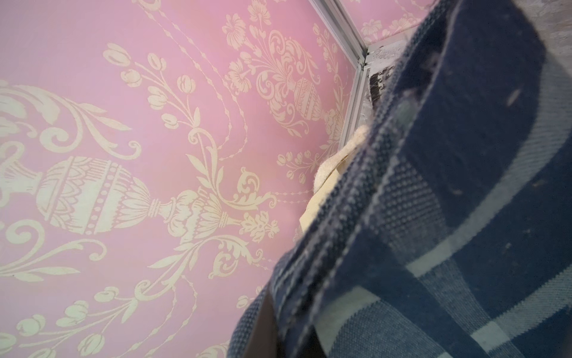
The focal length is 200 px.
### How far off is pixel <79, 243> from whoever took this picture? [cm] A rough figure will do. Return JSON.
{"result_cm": 22}

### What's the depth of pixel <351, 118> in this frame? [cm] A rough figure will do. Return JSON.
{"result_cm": 54}

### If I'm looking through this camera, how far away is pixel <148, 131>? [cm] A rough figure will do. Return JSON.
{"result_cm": 26}

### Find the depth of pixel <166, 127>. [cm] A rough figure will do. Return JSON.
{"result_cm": 27}

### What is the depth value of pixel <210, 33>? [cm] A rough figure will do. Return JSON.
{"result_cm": 30}

